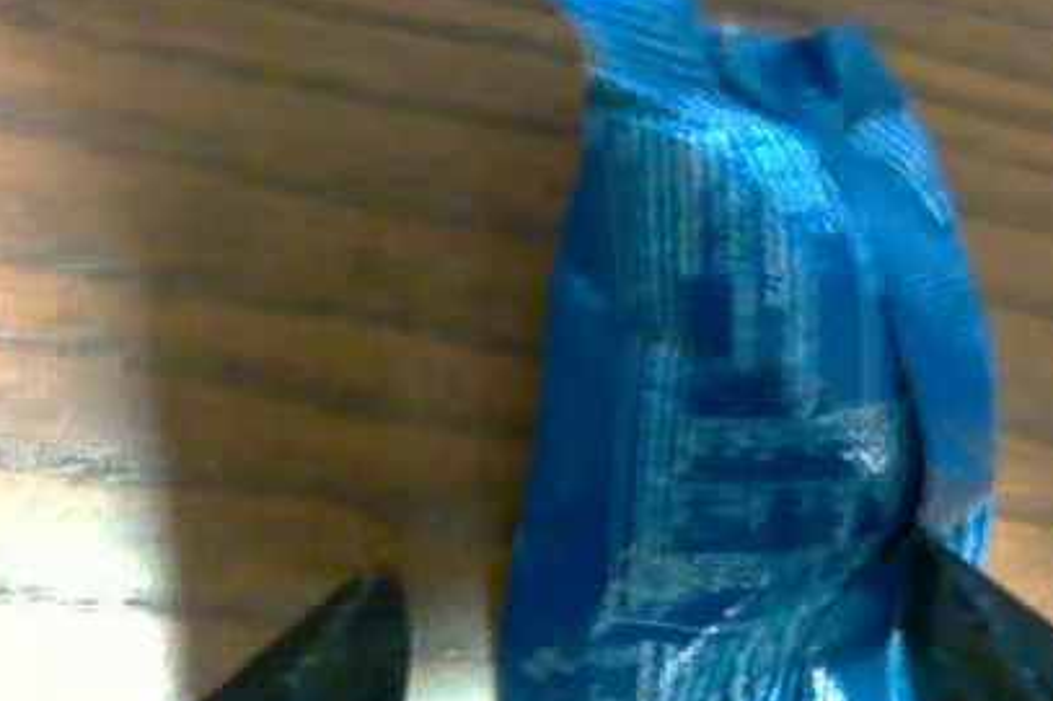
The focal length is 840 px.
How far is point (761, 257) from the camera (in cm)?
8.3
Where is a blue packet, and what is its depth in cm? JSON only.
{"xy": [767, 412], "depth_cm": 8.3}
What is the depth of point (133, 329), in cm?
9.1
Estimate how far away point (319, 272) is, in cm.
9.5
